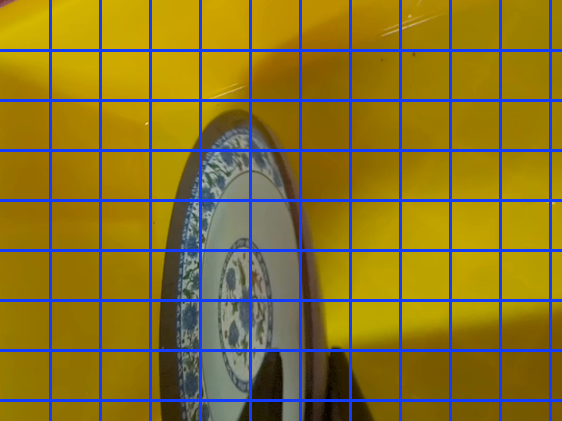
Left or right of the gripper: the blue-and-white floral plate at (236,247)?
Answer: left
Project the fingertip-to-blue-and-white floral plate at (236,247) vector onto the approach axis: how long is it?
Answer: 45 mm
